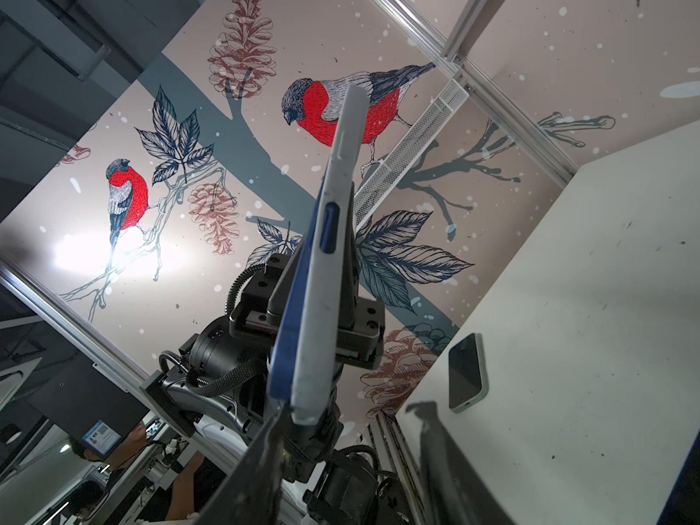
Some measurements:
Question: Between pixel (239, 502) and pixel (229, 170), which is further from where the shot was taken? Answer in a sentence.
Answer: I'd go with pixel (229, 170).

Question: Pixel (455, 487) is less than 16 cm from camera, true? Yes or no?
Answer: yes

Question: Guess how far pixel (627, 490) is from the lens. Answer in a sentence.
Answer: I'd say 25.5 cm.

